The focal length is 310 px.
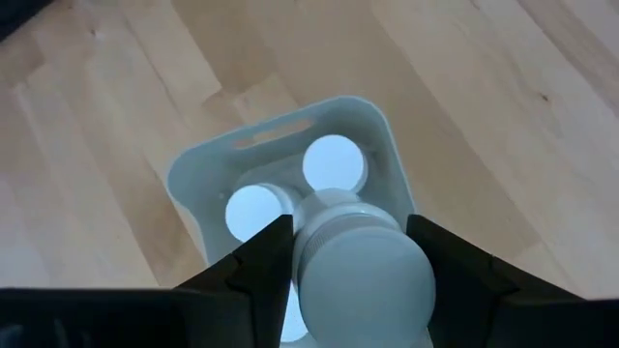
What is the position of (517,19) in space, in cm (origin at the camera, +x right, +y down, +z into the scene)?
(15.8, -12.1, 23.8)

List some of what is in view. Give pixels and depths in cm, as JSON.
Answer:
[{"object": "pill bottle", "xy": [363, 271], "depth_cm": 7.4}, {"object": "basket", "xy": [190, 169], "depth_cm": 21.6}]

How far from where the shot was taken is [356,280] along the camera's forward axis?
74 millimetres

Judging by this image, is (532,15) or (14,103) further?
(14,103)

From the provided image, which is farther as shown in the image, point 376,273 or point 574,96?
point 574,96

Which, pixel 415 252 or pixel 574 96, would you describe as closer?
pixel 415 252

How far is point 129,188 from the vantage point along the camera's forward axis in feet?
0.910

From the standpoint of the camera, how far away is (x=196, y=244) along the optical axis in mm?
264

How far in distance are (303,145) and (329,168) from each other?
0.062m

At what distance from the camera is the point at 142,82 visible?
11.12 inches

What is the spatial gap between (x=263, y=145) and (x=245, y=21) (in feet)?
0.380

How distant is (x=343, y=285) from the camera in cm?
7.4

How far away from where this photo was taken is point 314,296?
74mm

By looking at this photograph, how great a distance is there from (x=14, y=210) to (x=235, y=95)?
24.0cm

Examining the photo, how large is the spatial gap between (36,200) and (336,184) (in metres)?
0.291

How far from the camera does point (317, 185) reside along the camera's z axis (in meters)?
0.194

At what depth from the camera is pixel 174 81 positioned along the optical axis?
0.912 feet

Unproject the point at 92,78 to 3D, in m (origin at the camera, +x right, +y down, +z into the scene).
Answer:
(-0.206, -0.092, 0.290)
